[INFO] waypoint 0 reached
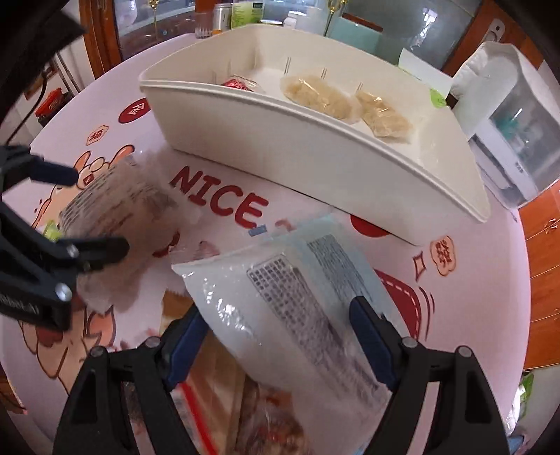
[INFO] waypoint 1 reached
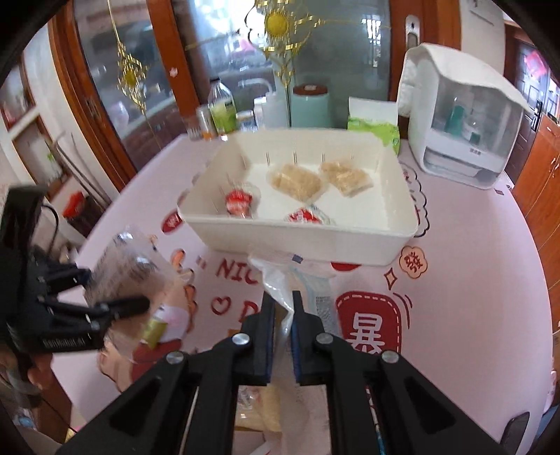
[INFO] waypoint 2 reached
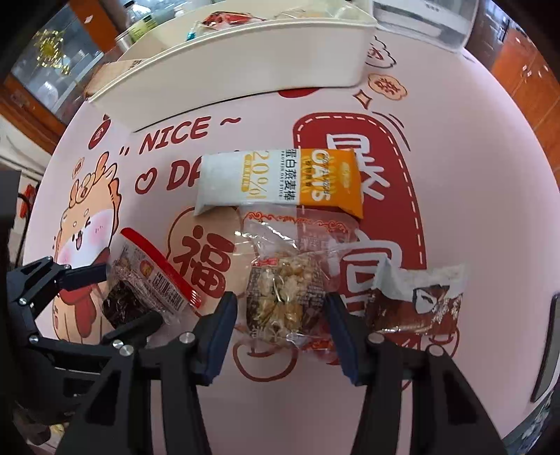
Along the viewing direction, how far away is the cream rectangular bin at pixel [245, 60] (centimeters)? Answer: 13.7 centimetres
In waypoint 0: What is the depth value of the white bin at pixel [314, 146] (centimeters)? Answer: 12.6 centimetres
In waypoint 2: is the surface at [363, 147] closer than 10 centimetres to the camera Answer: No
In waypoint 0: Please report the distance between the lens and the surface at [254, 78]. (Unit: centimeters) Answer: 25.2 centimetres
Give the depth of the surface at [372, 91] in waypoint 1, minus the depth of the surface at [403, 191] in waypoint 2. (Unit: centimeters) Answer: 29.4 centimetres
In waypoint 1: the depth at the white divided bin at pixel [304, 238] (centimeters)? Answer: 25.1 centimetres
